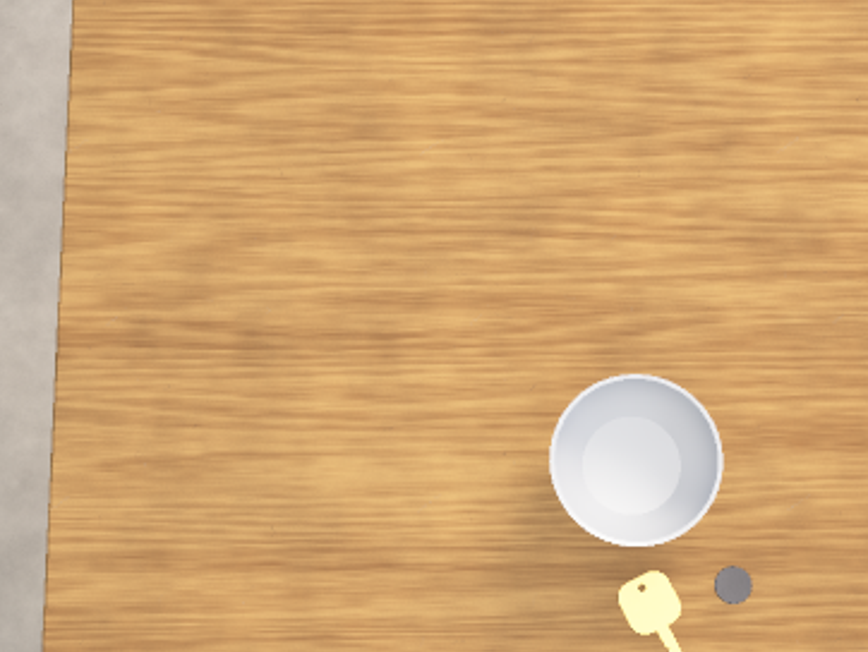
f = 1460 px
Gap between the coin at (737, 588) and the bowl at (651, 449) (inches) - 1.4 inches
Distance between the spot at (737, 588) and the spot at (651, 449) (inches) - 3.3 inches
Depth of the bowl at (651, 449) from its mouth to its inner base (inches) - 1.1 inches
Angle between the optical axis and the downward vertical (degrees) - 12°
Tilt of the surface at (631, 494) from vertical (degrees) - 90°
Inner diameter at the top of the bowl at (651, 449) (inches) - 3.2 inches
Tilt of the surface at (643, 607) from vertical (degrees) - 90°
